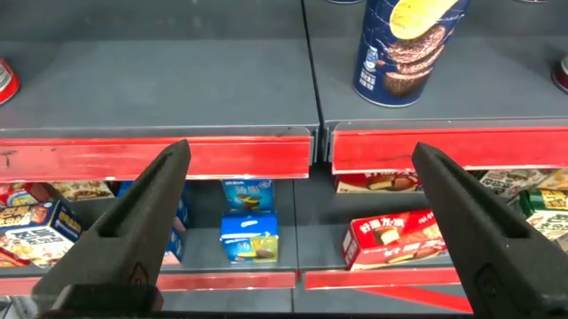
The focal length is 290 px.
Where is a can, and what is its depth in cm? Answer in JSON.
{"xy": [409, 26], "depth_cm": 21.3}
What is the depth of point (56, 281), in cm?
6.4
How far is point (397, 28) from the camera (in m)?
0.216
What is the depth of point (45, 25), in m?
0.354
